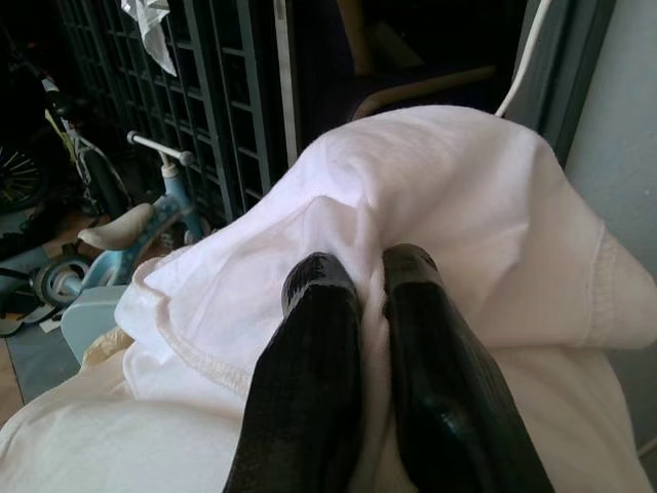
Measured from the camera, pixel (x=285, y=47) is 41.1 in away.
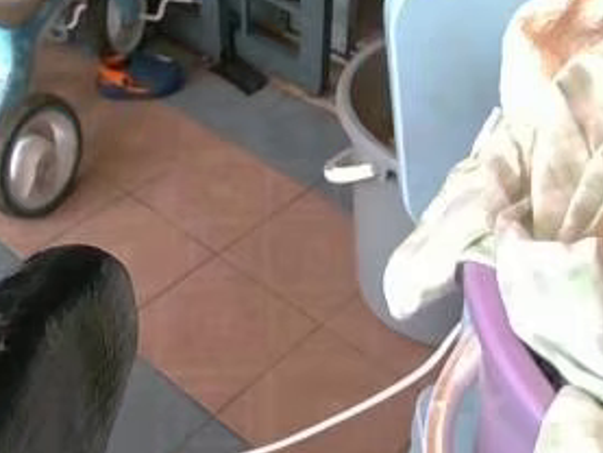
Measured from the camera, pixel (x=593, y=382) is 12.6 in away.
